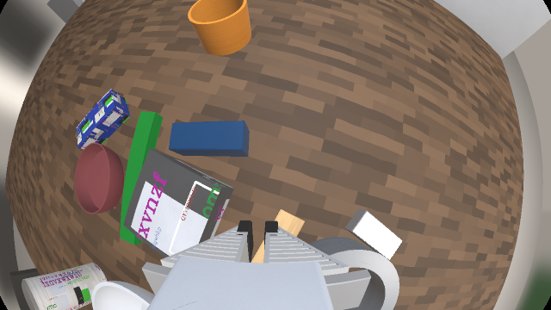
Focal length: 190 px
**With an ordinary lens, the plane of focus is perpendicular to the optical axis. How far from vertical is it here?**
79 deg

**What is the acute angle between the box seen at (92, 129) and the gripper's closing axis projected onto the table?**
33 deg

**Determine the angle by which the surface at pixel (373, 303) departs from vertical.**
0 deg

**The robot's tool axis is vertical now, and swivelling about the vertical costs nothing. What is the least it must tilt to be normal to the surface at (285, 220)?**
0 deg

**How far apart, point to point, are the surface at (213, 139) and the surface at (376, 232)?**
0.17 meters

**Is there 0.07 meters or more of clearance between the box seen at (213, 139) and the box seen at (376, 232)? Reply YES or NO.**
YES

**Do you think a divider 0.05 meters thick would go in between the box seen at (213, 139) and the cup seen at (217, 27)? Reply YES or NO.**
YES

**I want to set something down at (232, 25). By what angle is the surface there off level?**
90 deg

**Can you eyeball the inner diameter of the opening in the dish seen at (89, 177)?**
0.09 meters

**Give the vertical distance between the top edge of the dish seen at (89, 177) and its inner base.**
0.02 meters

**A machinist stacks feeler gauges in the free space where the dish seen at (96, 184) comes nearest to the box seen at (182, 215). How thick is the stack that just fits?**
0.05 meters

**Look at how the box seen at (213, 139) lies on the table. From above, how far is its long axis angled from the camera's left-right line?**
1 deg

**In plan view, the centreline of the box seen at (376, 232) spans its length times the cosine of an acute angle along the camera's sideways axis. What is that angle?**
39 deg

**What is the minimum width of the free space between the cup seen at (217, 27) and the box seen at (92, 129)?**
0.13 meters

